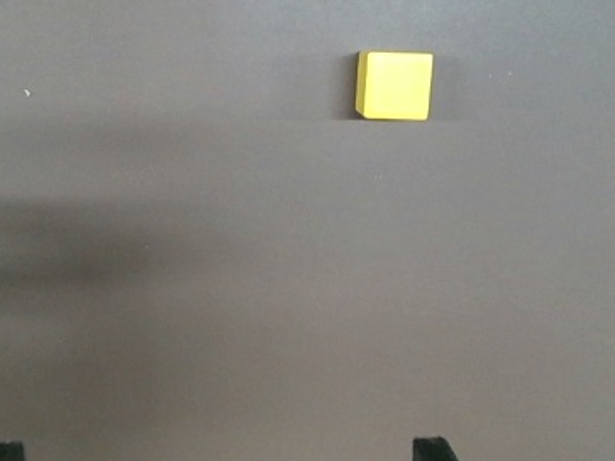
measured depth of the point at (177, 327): 59.7 cm
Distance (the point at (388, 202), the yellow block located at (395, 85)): 11.3 cm
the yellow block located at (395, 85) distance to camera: 50.3 cm
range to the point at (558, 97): 55.8 cm
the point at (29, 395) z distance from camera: 60.8 cm
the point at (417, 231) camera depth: 58.4 cm
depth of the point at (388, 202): 57.5 cm
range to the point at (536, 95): 55.7 cm
